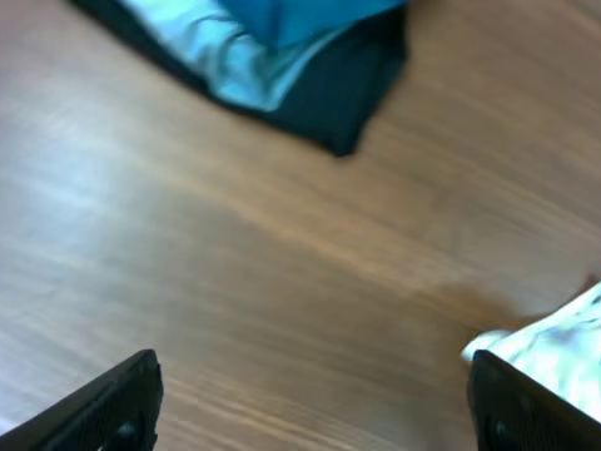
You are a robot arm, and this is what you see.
Input: Is the spot at column 506, row 380 in front of the spot at column 269, row 308, as seen from the camera? Answer yes or no.
Output: Yes
Input: Does the spot at column 202, row 135 appear closer to the camera than the spot at column 579, row 183 in this picture? Answer yes or no.
Output: Yes
Input: I'm trying to tell which is farther from the camera, the spot at column 4, row 273 or the spot at column 445, row 317.
Output: The spot at column 445, row 317
Input: Depth estimate for the spot at column 319, row 155, please. (in centimetres)
Output: 36.0 cm
